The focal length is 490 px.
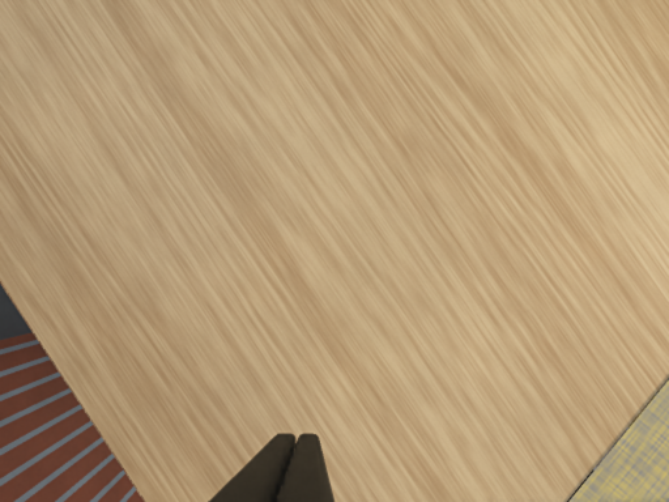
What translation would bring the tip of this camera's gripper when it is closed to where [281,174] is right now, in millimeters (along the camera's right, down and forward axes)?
(-14, -90, 87)

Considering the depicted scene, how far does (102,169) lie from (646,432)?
0.274 metres

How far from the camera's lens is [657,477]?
8.52 inches

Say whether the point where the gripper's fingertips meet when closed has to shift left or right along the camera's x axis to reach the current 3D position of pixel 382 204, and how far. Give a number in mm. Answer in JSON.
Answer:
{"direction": "right", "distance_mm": 32}

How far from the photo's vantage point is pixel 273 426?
222 millimetres

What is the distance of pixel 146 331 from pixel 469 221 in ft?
0.514

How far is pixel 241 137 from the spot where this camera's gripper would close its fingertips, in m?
0.142

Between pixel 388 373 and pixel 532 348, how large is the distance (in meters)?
0.066

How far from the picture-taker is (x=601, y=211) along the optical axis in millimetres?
219

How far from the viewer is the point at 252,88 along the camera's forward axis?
224 mm

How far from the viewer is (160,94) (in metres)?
0.225

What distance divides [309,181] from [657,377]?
0.592 ft

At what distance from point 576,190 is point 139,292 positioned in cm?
20.5

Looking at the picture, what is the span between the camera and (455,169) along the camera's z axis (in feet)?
0.726

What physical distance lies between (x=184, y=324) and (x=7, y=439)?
474 mm

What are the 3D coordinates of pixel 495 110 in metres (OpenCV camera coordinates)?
(0.074, -0.064, 0.221)

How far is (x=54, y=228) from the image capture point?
22.6 centimetres

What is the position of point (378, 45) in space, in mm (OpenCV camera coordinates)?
(20, -94, 223)

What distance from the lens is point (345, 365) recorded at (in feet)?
0.727

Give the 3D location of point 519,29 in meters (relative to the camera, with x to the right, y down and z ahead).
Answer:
(0.084, -0.101, 0.221)

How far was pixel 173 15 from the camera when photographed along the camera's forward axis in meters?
0.225
